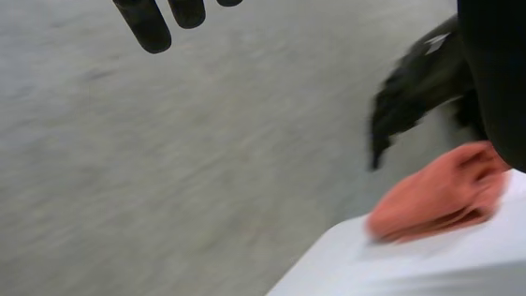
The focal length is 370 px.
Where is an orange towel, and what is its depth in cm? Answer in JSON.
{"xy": [453, 194], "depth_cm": 55.8}
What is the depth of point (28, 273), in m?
0.550
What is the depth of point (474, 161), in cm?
59.2
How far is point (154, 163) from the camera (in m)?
0.733
